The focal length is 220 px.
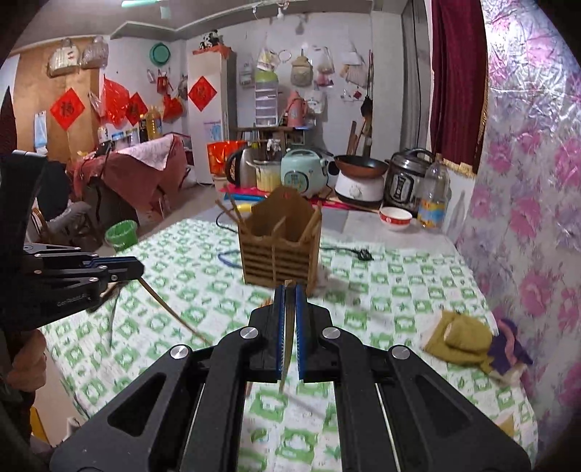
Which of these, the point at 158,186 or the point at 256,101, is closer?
the point at 158,186

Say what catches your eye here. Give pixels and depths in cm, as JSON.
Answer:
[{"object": "wooden slatted holder", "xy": [280, 251], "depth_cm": 40.3}]

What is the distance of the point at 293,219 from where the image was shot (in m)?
0.43

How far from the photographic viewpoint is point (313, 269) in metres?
0.42

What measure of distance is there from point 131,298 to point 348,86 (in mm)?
2546

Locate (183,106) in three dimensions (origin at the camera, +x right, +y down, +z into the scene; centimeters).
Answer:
(-147.7, -173.6, 247.2)

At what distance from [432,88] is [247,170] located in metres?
1.20

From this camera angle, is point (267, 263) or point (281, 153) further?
point (281, 153)

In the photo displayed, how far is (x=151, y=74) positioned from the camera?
6.337 ft

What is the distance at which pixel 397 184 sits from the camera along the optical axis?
86.4cm

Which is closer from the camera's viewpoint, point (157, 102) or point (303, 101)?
point (303, 101)

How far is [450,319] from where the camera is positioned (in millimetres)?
276

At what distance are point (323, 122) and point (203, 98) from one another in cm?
144.4

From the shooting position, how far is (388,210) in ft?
2.57

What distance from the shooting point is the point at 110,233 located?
1.22 m

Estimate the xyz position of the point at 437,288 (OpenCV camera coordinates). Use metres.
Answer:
(0.336, 0.130, 0.422)

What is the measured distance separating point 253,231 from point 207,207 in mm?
1881

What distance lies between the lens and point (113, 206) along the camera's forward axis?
1.81 m
